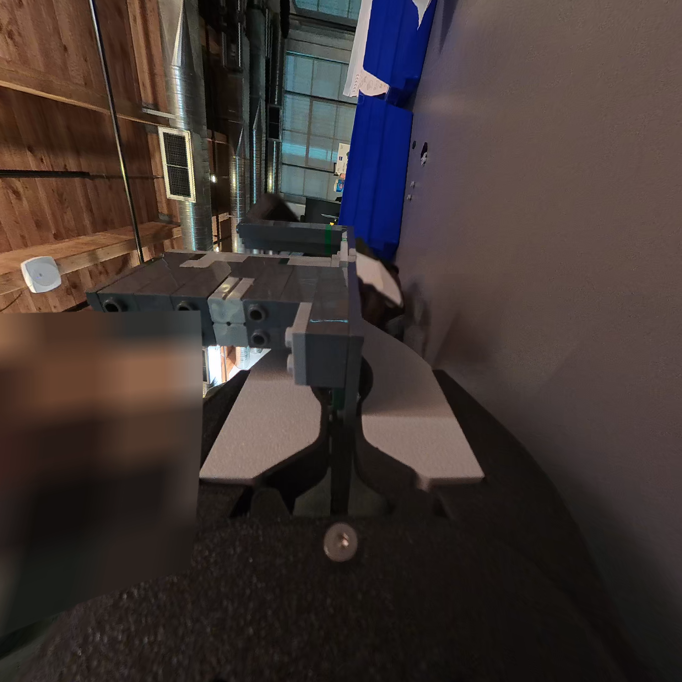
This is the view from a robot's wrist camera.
distance camera the thin grey studded baseplate at (351,287)
(Unit: centimetres) A rough figure will do.
Around 9cm.
Is the blue partition at (380,147) further away from the camera than the dark grey brick build at (258,281)? (Y/N)
Y.
Can you tell how far the spot at pixel (307,498) is from the camera? (Unit: centimetres) A rough figure will do.
Around 26cm.
How far is the spot at pixel (412,78) from me, looking through this camera? (Unit: centimetres) A rough figure will do.
Around 50cm.
What distance is the spot at pixel (232,400) from the camera at? (Unit: centimetres) A rough figure will do.
Around 8cm.
